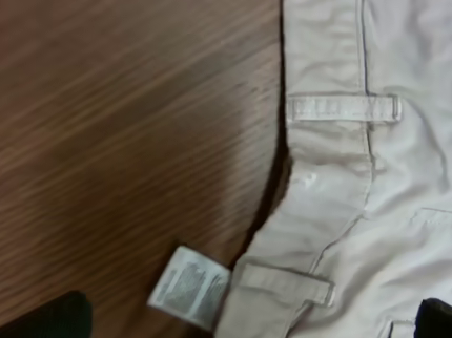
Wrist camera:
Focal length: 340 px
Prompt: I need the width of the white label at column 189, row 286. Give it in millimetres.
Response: 36mm.

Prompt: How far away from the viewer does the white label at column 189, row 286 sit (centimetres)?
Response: 19.2cm.

